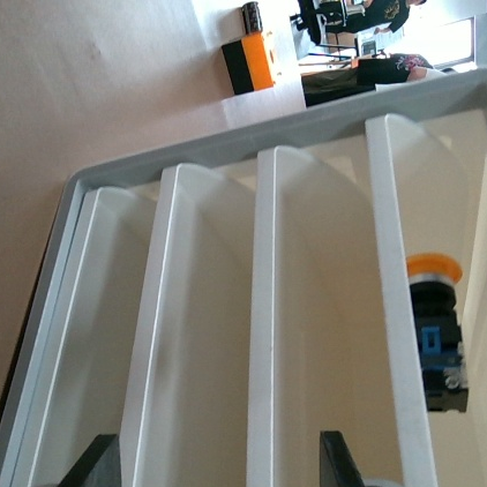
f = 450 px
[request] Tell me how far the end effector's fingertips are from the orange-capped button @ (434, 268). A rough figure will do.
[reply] 6 in
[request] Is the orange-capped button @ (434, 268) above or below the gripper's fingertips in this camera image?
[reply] above
